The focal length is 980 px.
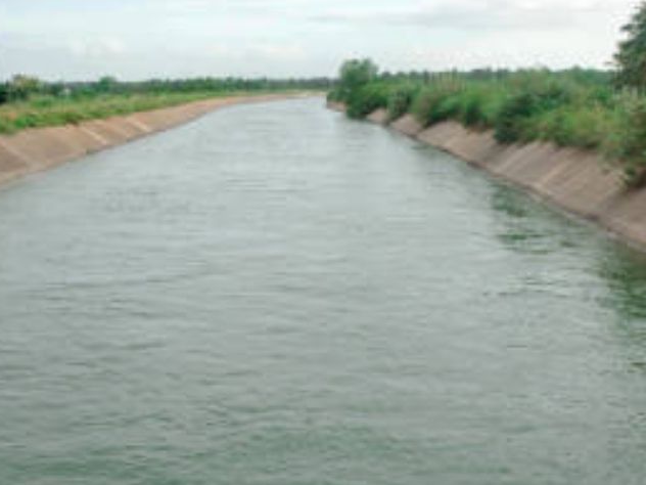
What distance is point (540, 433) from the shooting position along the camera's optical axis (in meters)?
11.8

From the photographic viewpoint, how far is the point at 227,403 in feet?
40.5

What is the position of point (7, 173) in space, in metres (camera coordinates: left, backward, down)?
(15.20, -46.14, -3.32)

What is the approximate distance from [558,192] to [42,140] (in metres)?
32.4

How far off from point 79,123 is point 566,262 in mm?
52415

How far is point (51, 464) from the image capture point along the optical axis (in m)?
10.4

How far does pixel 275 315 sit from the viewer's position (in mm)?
17221

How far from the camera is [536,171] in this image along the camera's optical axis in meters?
42.0

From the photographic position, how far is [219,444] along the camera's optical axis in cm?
1100

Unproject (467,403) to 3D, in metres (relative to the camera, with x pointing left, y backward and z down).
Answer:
(-1.81, -12.76, 2.03)

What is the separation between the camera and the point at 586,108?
41683mm

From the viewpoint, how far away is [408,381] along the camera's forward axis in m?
13.7

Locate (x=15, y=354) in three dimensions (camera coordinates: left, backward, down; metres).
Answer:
(4.67, -14.71, 1.70)

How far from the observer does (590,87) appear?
5160 cm

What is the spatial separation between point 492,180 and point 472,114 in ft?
63.3
